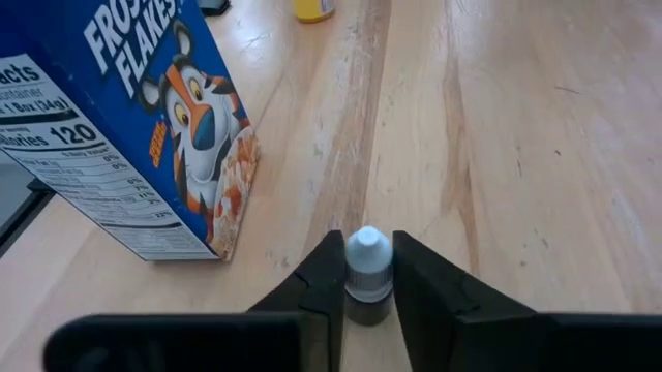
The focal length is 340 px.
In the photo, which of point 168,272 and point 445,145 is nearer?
point 168,272

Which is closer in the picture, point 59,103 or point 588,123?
point 59,103

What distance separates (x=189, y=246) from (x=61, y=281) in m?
0.078

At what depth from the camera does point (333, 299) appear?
0.064 metres

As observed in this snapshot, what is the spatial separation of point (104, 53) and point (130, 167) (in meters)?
0.031

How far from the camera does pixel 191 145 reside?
12.2 cm

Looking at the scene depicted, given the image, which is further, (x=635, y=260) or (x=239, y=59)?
(x=239, y=59)

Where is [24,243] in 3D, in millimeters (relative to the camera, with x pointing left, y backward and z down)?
(163, -175, 29)

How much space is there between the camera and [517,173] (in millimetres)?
152

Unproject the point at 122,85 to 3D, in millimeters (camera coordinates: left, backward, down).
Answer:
(57, -90, -28)

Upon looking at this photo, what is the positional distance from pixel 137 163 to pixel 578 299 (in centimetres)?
15.0

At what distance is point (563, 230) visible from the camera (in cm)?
13.1

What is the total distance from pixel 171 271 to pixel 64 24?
0.106 m

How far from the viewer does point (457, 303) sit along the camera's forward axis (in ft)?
0.201

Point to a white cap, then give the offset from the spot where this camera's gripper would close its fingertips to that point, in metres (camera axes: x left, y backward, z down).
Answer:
(368, 251), offset (0.001, 0.017, -0.001)

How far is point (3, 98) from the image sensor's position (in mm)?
77

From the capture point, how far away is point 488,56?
8.36 inches

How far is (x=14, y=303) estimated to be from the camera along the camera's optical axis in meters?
0.152
